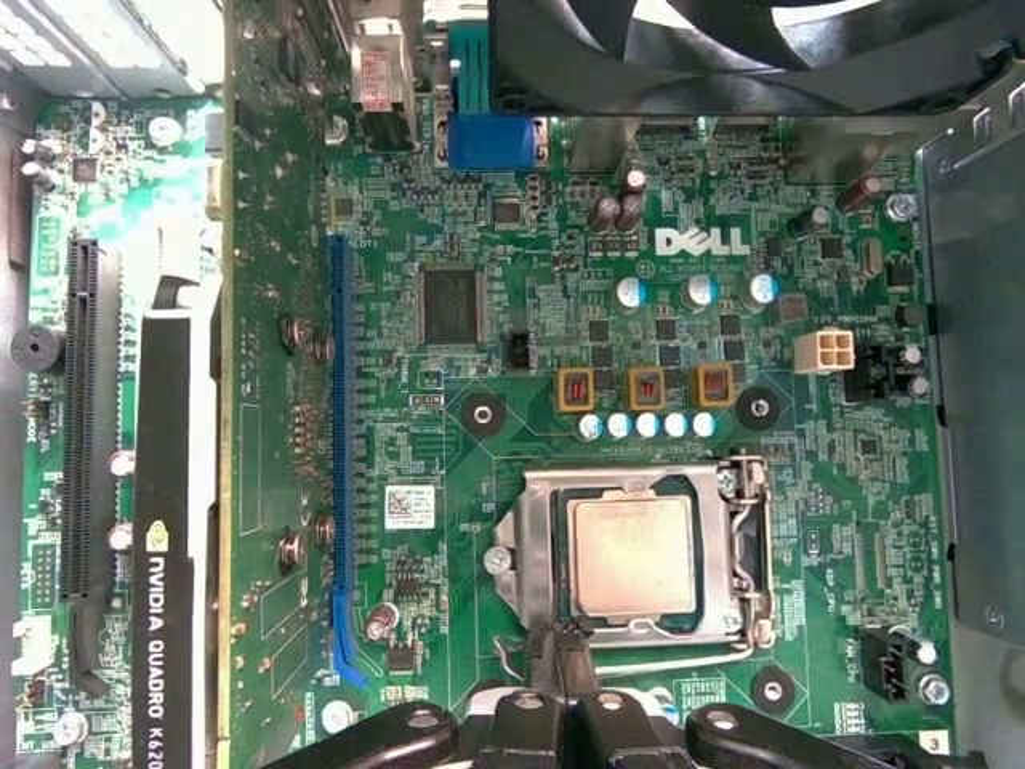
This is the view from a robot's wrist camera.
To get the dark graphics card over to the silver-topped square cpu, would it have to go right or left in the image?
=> right
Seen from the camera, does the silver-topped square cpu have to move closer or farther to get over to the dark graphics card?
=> closer
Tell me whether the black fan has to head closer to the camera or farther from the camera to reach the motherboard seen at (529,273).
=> farther
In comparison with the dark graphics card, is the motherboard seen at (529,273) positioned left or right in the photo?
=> right
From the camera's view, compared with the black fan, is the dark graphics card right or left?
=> left
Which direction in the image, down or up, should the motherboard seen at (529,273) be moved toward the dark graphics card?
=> down
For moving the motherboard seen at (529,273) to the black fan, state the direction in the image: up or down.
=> up
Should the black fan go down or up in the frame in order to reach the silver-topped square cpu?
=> down
